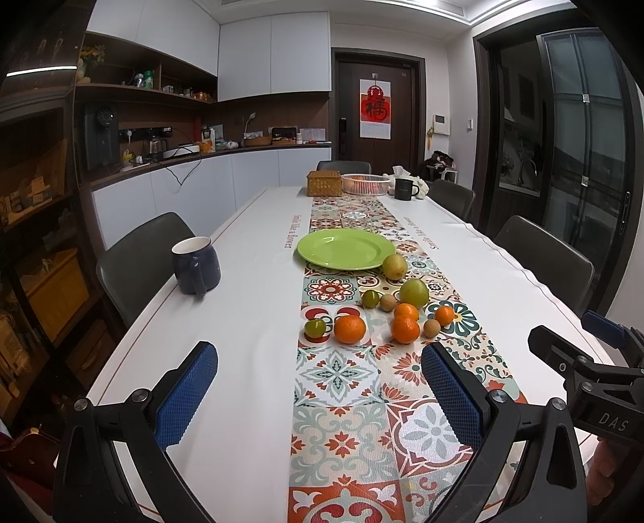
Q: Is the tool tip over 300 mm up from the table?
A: No.
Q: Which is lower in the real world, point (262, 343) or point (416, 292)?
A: point (262, 343)
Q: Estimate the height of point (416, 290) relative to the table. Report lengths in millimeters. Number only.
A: 40
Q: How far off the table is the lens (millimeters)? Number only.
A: 244
